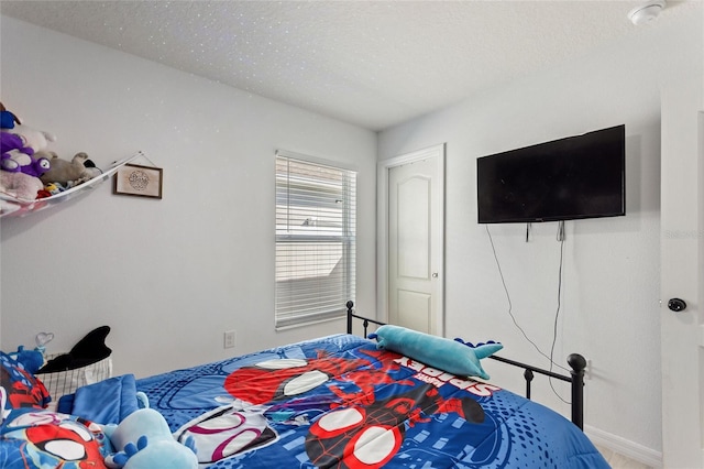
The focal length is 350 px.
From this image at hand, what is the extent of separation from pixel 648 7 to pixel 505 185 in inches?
45.7

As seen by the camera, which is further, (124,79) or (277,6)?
(124,79)

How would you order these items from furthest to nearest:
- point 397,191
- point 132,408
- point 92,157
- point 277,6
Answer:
1. point 397,191
2. point 92,157
3. point 277,6
4. point 132,408

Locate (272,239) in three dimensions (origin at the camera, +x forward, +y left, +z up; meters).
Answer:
(2.98, 0.68, -0.04)

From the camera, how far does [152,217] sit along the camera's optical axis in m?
2.39

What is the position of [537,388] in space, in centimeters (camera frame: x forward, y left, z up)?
(246, -131, -108)

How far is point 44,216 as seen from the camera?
2.02 metres

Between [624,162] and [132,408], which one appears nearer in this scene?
[132,408]

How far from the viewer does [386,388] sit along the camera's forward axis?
4.90 ft

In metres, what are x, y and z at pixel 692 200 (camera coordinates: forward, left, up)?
(1.73, -1.69, 0.17)

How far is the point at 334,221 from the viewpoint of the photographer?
3484mm

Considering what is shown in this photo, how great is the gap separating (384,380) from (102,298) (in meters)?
1.84

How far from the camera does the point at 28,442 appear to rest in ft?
2.41

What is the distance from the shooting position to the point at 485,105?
9.23 feet

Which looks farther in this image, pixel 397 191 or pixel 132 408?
pixel 397 191

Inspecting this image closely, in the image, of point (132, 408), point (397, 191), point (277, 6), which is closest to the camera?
point (132, 408)

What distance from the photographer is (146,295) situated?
2361 millimetres

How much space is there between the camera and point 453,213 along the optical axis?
303 centimetres

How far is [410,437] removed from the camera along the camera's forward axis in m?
1.13

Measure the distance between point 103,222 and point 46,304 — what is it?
0.55 metres

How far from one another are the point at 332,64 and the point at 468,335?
2.33 metres

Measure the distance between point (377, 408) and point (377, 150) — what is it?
2952 mm

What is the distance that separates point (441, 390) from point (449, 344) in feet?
0.92
